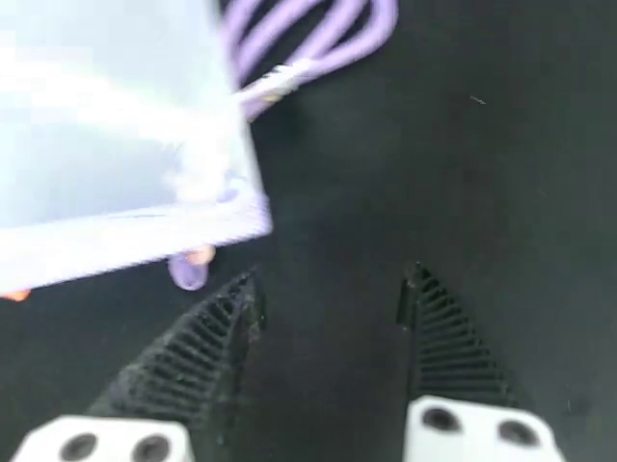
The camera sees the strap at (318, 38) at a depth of 16 centimetres.
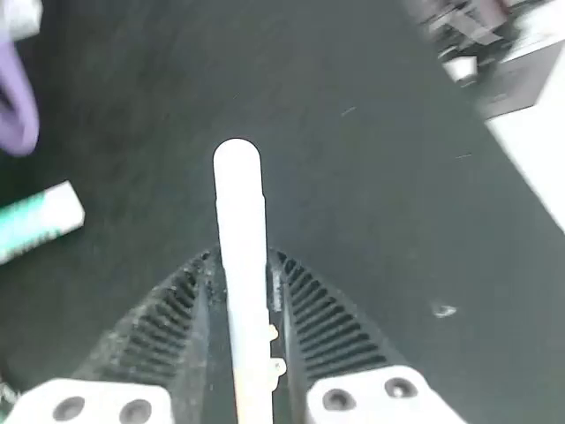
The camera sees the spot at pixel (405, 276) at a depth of 32 centimetres.
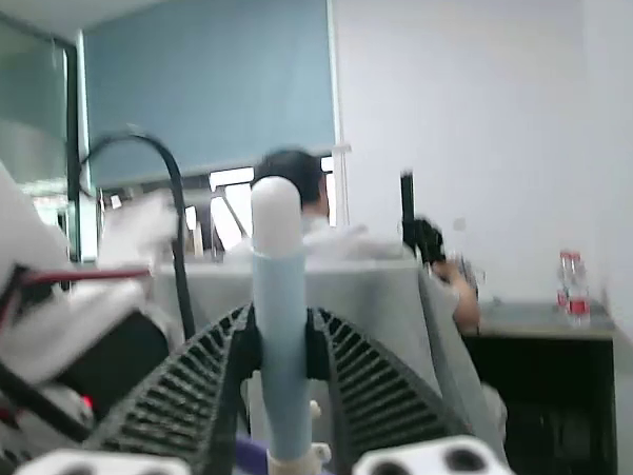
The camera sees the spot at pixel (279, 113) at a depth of 216 centimetres.
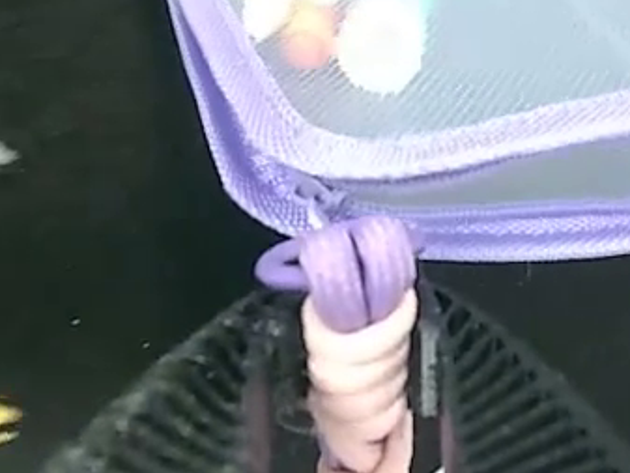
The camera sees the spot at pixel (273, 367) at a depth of 12 centimetres.
